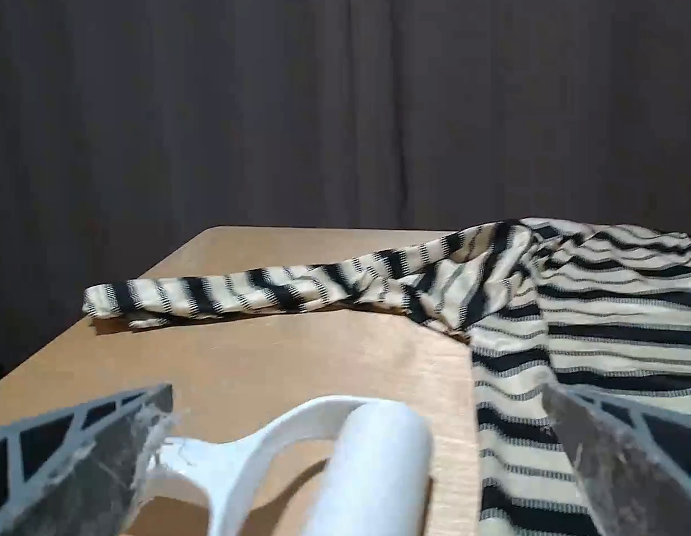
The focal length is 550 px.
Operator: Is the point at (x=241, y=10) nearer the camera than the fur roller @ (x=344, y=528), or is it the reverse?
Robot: The fur roller @ (x=344, y=528)
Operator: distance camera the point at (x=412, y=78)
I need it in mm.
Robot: 1063 mm
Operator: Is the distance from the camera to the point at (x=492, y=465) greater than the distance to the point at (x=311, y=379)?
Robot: No
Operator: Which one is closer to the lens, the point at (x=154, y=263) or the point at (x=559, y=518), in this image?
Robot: The point at (x=559, y=518)
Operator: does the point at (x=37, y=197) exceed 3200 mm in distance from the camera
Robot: No
